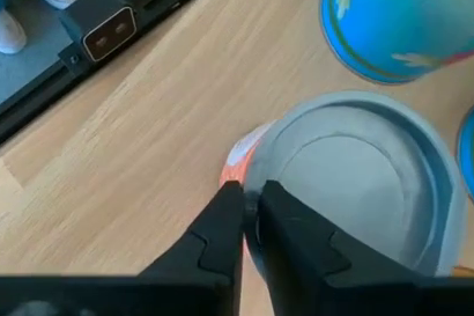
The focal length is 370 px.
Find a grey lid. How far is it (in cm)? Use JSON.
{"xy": [356, 155], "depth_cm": 10.7}
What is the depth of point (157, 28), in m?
0.31
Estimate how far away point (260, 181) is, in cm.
9.9
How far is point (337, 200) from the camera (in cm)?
10.6
